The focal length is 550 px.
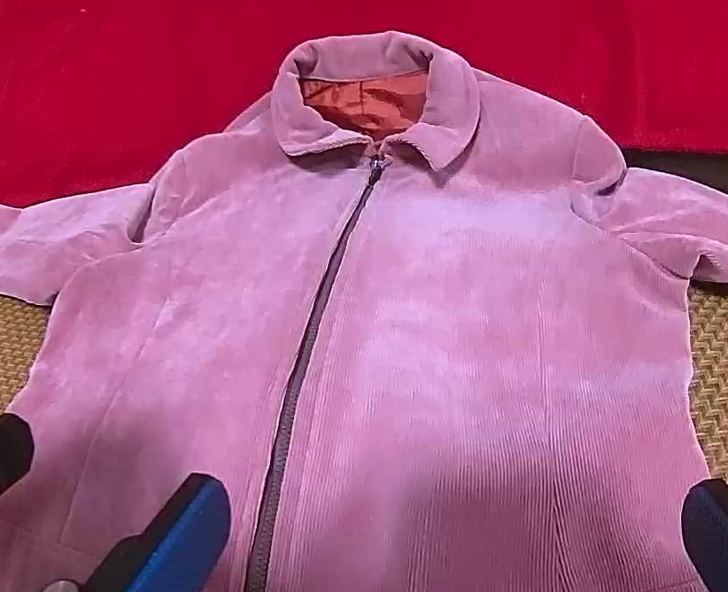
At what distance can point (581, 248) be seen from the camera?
0.35 meters

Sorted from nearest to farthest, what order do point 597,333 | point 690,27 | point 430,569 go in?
point 430,569 → point 597,333 → point 690,27

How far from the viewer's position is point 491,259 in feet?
1.17

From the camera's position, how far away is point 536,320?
0.30m

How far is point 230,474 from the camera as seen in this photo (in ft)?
0.79

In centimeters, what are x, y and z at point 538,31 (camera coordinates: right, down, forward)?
(16.3, -26.3, 47.4)

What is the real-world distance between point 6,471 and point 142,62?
0.56 meters

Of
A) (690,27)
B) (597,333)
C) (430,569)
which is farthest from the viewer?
(690,27)

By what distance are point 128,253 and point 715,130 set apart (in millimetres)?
560

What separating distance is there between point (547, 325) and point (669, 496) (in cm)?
12.6

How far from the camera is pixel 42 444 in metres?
0.28

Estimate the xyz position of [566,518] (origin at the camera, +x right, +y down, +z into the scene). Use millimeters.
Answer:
(81, 92, 200)

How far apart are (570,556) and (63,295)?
39.3 cm

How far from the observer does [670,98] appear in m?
0.46

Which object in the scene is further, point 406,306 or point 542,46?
point 542,46

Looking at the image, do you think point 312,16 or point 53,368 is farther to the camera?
point 312,16

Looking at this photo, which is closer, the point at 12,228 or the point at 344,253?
the point at 344,253

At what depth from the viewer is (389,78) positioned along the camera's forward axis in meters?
0.49

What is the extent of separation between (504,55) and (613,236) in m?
0.24

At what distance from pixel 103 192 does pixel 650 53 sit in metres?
0.61

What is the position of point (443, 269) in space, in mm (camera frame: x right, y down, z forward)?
(51, -17, 354)

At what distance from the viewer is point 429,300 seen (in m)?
0.33

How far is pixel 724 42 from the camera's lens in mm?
429
